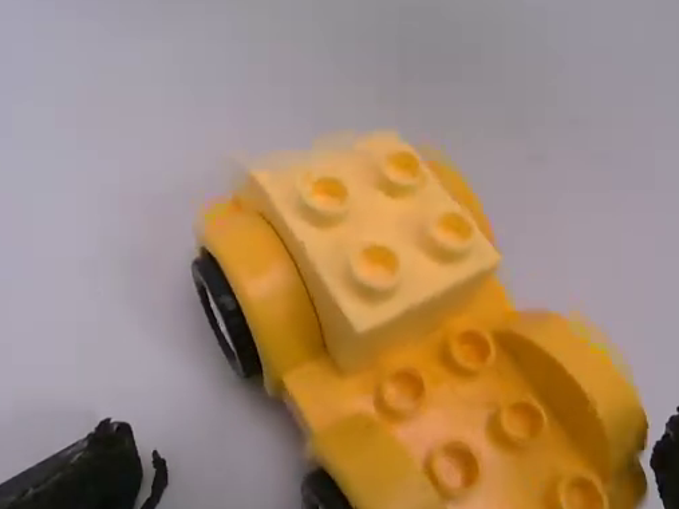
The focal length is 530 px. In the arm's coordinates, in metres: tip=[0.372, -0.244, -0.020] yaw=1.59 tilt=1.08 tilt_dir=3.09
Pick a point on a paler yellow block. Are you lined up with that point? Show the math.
Paler yellow block: at (370, 251)
Going straight down, the gripper lands at: (390, 452)
Error right in the picture ≈ -0.006 m
Error up in the picture ≈ 0.028 m
Picture right, in the arm's axes = (cos(yaw), sin(yaw)) = (cos(1.59), sin(1.59)) = (-0.019, 1.000)
Picture up, in the arm's axes = (-sin(yaw), cos(yaw)) = (-1.000, -0.019)
Move = error right × picture right + error up × picture up = -0.006 × (-0.019, 1.000) + 0.028 × (-1.000, -0.019) = (-0.028, -0.007) m
Target = tip + move = (0.372, -0.244) + (-0.028, -0.007) = (0.344, -0.251) m
Distance to move = √((-0.028)² + (-0.007)²) = 0.029 m
Lined up (within 0.02 m)? 0.029 ≥ 0.02, so no
